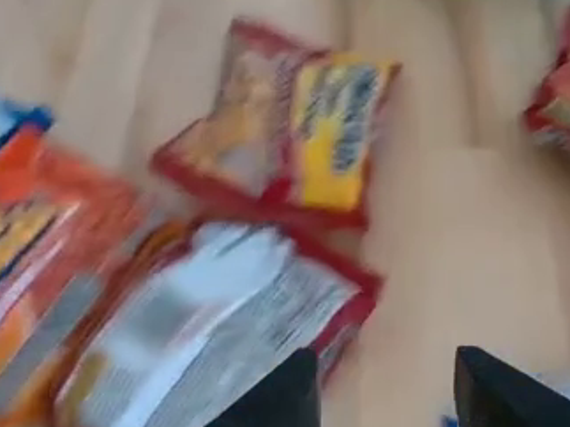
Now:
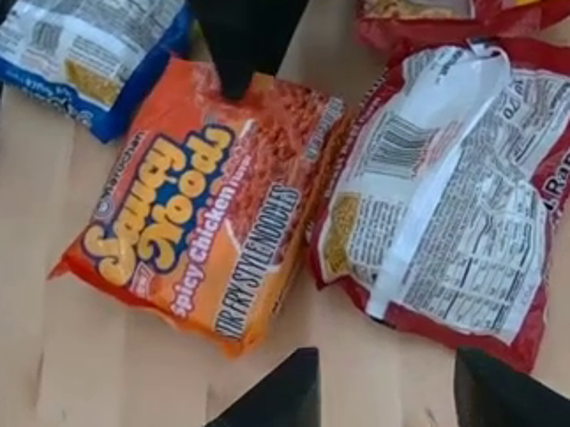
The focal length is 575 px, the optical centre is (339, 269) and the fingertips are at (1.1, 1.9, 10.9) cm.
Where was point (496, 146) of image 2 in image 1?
[255, 333]
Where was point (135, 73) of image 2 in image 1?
out of view
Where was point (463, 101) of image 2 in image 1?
[234, 284]
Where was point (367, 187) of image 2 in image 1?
[116, 351]
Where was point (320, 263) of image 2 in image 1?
[55, 417]
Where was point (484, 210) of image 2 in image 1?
[227, 398]
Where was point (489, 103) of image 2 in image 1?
[254, 293]
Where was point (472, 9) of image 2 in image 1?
[260, 191]
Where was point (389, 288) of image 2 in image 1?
out of view
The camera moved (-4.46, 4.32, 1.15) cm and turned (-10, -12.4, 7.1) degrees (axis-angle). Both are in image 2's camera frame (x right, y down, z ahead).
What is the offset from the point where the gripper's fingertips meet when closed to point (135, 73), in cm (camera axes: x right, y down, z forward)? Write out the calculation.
In image 1: out of view, so can't triangulate
Depth by eye ~ 30.4 cm
Right of the camera ~ -10.9 cm
Down from the camera ~ -10.5 cm
Offset = (right, down, depth) - fingertips = (-10.9, -10.5, 30.4) - (1.1, 1.9, 10.9) = (-12.0, -12.4, 19.5) cm
Between the fingers? no
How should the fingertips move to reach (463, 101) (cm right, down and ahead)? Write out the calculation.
In image 1: (234, 284)
Lens distortion: small
With the camera's turn undone = (234, 284) rotated by (10, 12.4, -7.1) degrees = (356, 189)
Disparity in x = 356 - 463 = -107 px
Pixels from centre = 356 - 339 = 17 px
Depth = (focal length * move right - pixels from centre * move ahead) / disparity = (575 * (-4.46) - 17 * 1.15) / (-107) = (-2564.5 - 19.55) / (-107) = -2584.05 / (-107) = 24.2 cm
Right of the camera = (x - centre x) * depth / focal length = (463 - 339) * 24.2 / 575 = 5.2 cm
Down from the camera = (y - centre y) * depth / focal length = (101 - 269) * 24.2 / 575 = -7.1 cm
Offset = (right, down, depth) - fingertips = (5.2, -7.1, 24.2) - (1.1, 1.9, 10.9) = (4.1, -9.0, 13.3) cm
Between the fingers? no
